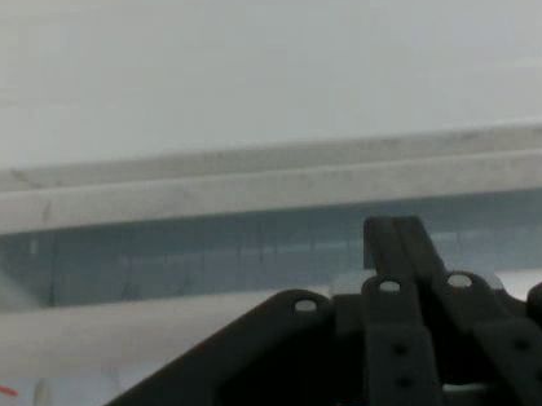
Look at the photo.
From the camera, how far is the spot at (390, 318)? (Unit: centimeters)
13.6 centimeters.
Distance of the spot at (393, 330) from the lens? (Unit: centimeters)
12.7 centimeters.
What's the range from the camera to the spot at (146, 285)? (Unit: centimeters)
51.2 centimeters.
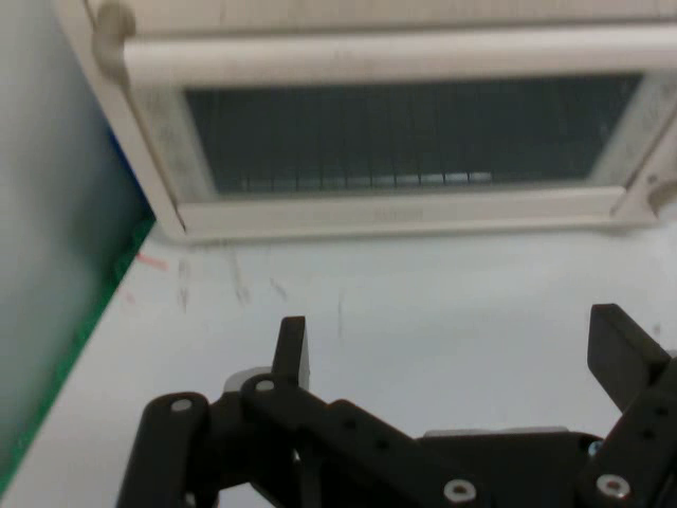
From the camera, how far is the spot at (273, 42)? (Unit: centimeters)
44.8 centimeters.
Distance of the spot at (205, 34) from the lens? (Unit: centimeters)
44.9 centimeters.
What's the range from the camera to the spot at (369, 240)? (Unit: centimeters)
65.0 centimeters.
